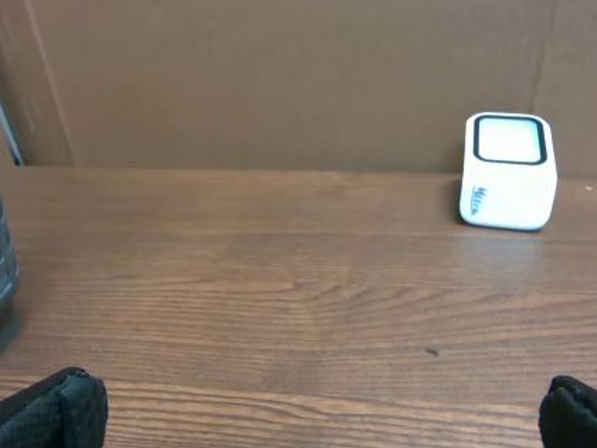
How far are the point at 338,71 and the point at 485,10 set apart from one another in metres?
0.18

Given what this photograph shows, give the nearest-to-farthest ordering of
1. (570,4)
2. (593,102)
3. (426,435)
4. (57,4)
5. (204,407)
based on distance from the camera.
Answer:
(426,435) < (204,407) < (570,4) < (593,102) < (57,4)

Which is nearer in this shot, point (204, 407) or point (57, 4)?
point (204, 407)

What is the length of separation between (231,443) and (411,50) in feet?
1.56

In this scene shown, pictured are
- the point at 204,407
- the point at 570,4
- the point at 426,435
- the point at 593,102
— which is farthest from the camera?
the point at 593,102

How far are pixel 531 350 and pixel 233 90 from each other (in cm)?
48.9

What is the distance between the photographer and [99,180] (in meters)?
0.64

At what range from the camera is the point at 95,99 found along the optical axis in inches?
27.53

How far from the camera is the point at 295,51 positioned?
0.59m

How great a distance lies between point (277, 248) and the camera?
1.519 feet

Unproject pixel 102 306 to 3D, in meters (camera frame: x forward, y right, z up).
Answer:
(0.395, -0.165, -0.070)

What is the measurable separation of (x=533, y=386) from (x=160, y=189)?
0.48 meters

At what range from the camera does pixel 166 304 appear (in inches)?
15.52

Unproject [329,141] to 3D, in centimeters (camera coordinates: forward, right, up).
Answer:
(63.5, 4.3, 11.4)

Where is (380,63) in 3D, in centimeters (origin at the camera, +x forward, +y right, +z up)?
(57.0, 10.2, 19.9)

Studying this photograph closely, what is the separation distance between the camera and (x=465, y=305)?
1.211ft

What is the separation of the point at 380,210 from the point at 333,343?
0.22m

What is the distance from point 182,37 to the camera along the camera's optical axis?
2.030 feet

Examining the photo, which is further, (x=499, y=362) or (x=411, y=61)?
(x=411, y=61)

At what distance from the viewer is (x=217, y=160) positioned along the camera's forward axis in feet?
2.27

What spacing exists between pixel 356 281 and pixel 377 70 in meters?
0.30

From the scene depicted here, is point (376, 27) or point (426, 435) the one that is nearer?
point (426, 435)

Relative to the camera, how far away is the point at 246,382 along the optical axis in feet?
1.03
